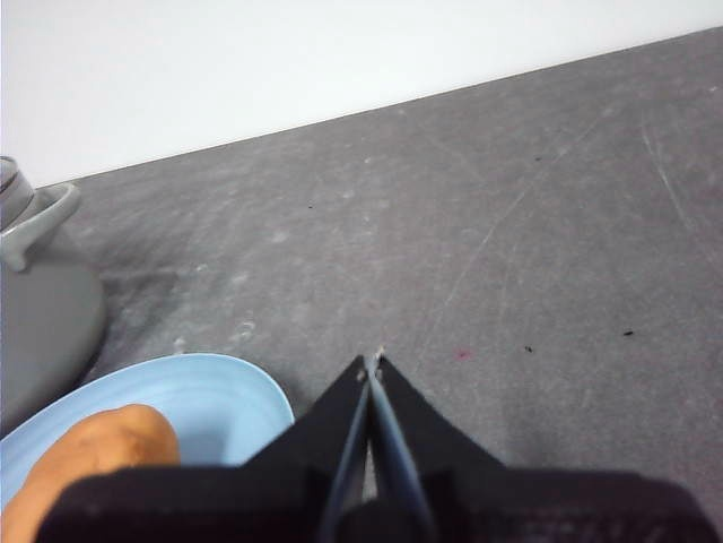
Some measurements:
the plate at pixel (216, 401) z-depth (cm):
30.7
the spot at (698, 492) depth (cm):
20.1
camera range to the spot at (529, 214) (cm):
40.0
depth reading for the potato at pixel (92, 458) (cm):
21.8
